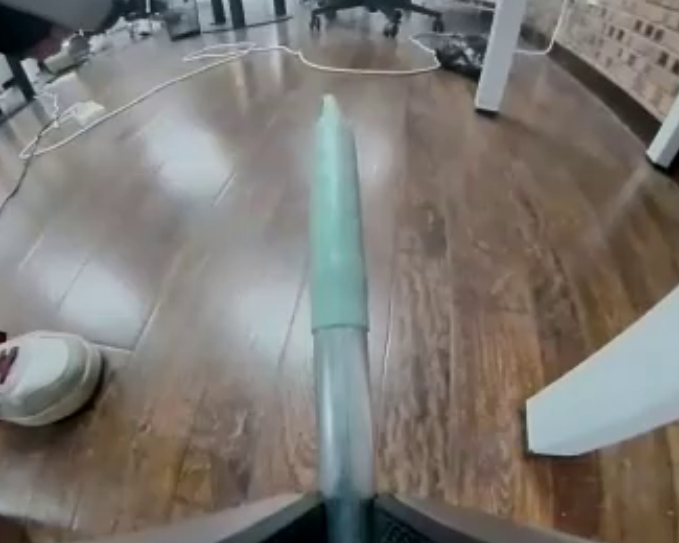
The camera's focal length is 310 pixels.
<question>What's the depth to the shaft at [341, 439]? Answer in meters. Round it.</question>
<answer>Roughly 0.10m</answer>
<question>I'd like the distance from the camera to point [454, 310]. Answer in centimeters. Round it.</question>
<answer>Roughly 33cm</answer>
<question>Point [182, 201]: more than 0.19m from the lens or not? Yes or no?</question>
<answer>Yes</answer>
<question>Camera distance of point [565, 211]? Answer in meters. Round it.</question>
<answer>Roughly 0.45m</answer>
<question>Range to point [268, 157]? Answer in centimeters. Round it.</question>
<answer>Roughly 55cm</answer>
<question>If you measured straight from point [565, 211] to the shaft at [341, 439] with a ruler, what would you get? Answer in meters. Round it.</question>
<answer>Roughly 0.53m</answer>
